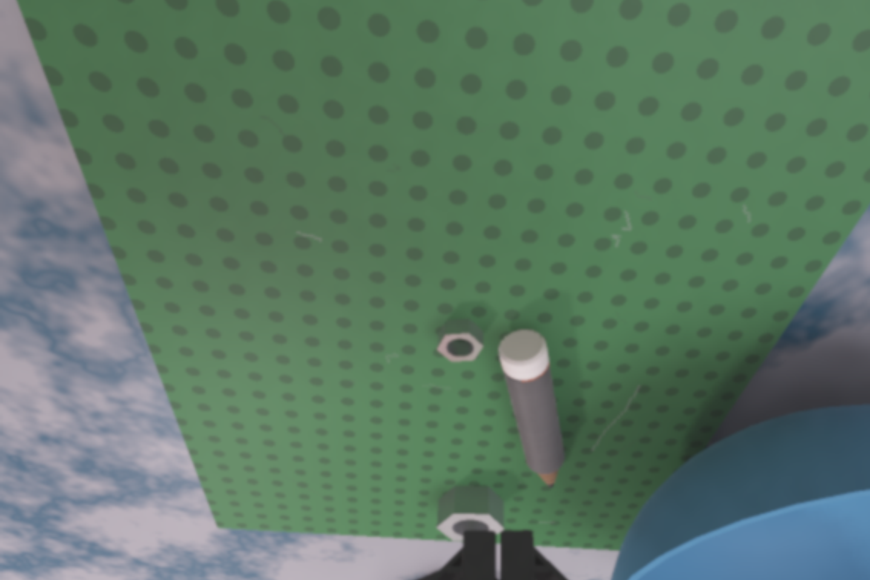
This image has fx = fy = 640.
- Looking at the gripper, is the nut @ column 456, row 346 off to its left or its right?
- left
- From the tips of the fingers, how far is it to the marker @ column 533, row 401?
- 0.068 metres
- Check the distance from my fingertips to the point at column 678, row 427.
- 0.122 metres
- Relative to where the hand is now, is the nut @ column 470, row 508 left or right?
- left
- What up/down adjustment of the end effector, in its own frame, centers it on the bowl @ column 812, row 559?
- 0.126 metres down
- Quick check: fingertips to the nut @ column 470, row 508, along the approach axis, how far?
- 0.093 metres
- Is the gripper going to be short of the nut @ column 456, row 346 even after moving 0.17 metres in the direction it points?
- no
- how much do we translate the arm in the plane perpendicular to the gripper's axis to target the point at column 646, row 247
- 0.043 metres right, 0.046 metres up
